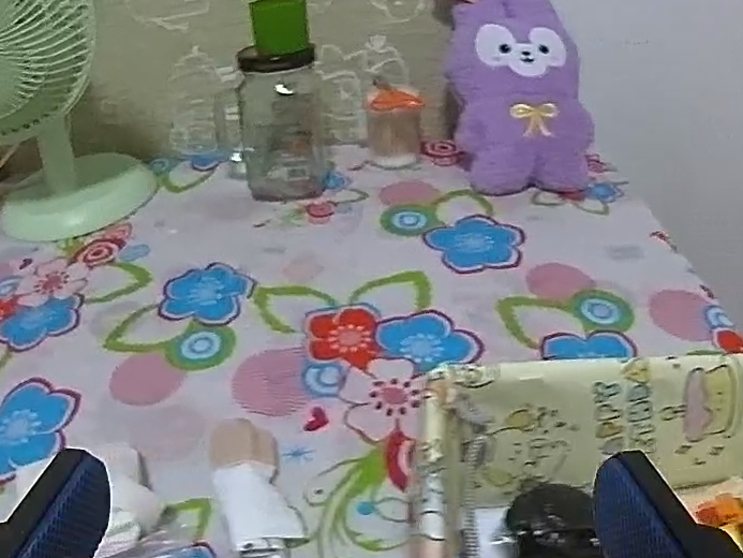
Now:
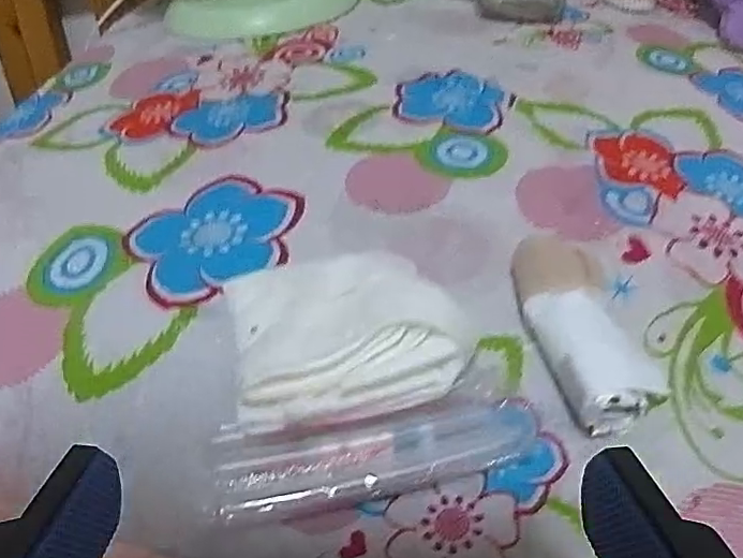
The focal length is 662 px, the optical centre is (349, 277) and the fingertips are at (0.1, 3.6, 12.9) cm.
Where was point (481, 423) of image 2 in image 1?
out of view
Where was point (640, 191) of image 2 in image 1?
[335, 365]
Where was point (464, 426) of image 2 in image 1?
out of view
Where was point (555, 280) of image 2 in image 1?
[231, 457]
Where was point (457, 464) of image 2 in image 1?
out of view
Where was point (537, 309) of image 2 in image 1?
[217, 479]
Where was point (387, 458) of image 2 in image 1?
out of view
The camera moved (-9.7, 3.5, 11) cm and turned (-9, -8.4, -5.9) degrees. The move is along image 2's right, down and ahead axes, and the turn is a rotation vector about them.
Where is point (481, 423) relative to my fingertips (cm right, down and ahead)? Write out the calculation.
Same point in image 1: out of view, so can't triangulate
Depth by eye ~ 19.4 cm
Right of the camera ~ 4.0 cm
Down from the camera ~ 4.4 cm
From the fingertips = (right, down, depth) - fingertips = (4.0, 4.4, 19.4) - (0.1, 3.6, 12.9) = (3.9, 0.8, 6.5) cm
Would closing now pinch that exact spot? no
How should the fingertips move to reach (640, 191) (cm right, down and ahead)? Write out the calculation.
Same point in image 1: (335, 365)
Lens distortion: too large to triangulate
Depth by eye ~ 31.0 cm
Right of the camera ~ 14.7 cm
Down from the camera ~ -4.4 cm
From the fingertips = (right, down, depth) - fingertips = (14.7, -4.4, 31.0) - (0.1, 3.6, 12.9) = (14.6, -8.0, 18.1) cm
Would closing now pinch that exact spot? no
